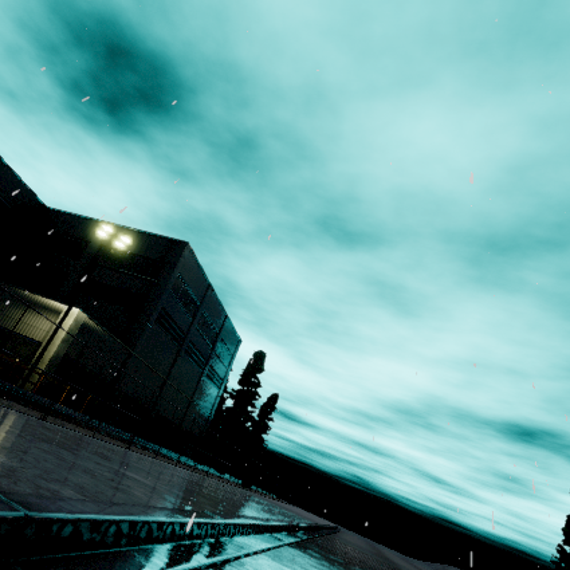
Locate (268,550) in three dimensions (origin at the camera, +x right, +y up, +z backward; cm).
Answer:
(-37, -460, -827)

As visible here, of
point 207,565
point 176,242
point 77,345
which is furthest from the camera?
point 176,242

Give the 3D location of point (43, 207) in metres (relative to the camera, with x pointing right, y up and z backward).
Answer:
(-23.86, 7.61, -39.26)

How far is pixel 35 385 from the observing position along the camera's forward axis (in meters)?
22.9

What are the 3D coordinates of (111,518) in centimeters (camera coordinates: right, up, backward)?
(-132, -173, -336)

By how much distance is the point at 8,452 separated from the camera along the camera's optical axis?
407 centimetres

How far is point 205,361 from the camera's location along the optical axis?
157ft

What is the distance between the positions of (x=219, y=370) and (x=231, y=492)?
3660cm

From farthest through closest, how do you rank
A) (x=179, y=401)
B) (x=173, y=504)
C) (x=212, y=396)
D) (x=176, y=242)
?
1. (x=212, y=396)
2. (x=179, y=401)
3. (x=176, y=242)
4. (x=173, y=504)

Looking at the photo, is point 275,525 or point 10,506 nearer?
point 10,506

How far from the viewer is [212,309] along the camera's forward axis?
45.8 m

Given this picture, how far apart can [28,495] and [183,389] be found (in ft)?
141

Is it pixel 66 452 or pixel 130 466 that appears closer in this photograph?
pixel 66 452

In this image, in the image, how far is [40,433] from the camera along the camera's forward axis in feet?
22.9

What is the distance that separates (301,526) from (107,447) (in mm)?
8467

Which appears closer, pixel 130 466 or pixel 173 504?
pixel 173 504

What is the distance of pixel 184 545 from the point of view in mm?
4916

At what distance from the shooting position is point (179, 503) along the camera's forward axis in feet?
20.7

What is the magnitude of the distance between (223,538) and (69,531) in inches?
170

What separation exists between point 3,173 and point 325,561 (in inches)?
1483

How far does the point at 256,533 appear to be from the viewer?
9.01 meters

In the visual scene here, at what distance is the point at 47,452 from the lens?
5255 millimetres

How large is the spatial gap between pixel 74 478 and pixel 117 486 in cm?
94
